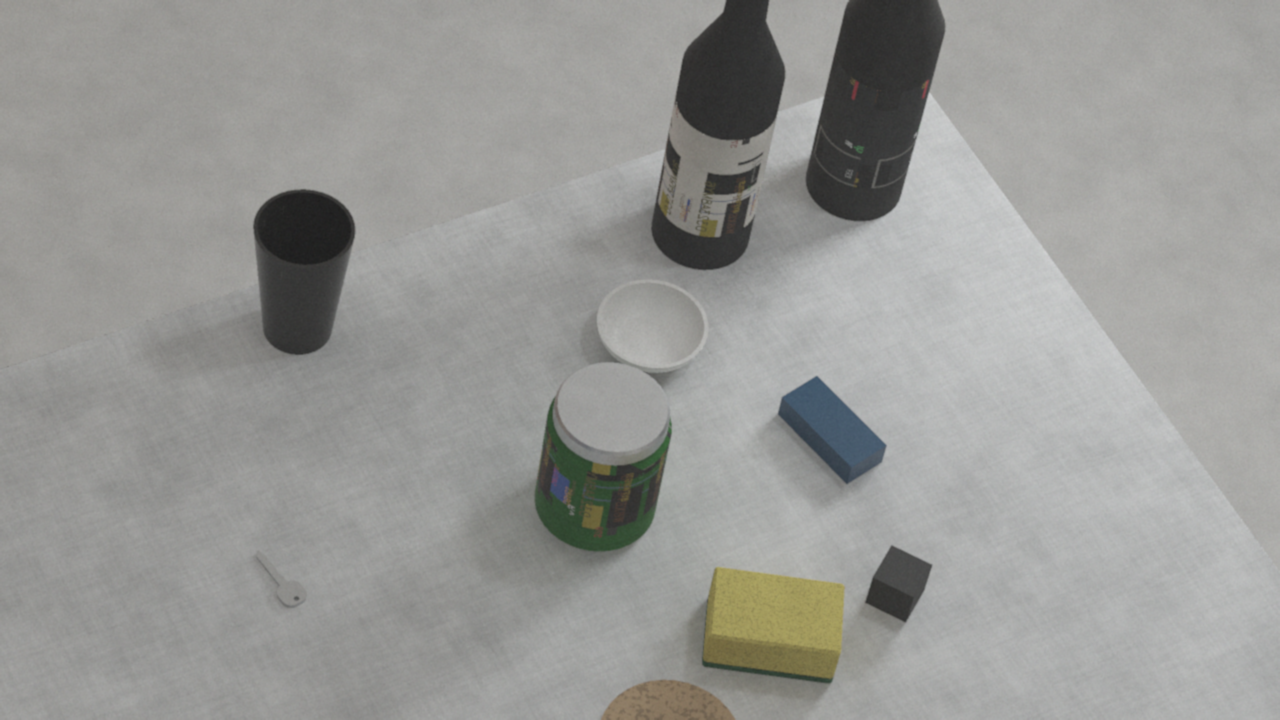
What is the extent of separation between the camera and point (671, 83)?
3.760m

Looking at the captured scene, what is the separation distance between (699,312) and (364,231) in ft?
3.091

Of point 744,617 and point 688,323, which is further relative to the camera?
point 688,323

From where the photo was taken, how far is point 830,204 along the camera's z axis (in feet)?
9.205

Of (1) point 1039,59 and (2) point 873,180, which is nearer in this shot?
(2) point 873,180

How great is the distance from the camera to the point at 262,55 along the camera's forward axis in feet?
12.197

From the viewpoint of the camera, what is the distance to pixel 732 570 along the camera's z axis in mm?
2549

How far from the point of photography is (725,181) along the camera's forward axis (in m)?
2.683

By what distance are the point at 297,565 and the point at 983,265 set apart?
1.967ft

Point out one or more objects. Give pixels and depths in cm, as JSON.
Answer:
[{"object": "cup", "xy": [301, 267], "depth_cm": 257.3}, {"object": "key", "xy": [285, 586], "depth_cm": 254.1}]

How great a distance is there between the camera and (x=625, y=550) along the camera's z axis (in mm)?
2598

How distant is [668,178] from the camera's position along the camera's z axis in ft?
8.901

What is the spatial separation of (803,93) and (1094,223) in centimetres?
32.9

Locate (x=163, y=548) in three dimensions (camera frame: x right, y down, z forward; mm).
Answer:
(-333, 132, 2553)

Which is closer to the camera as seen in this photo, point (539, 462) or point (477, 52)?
point (539, 462)

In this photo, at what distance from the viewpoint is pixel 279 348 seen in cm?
266.8

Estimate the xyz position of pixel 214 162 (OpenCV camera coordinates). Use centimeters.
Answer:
(-42.3, -19.6, 362.4)

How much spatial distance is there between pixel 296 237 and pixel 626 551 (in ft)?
1.091
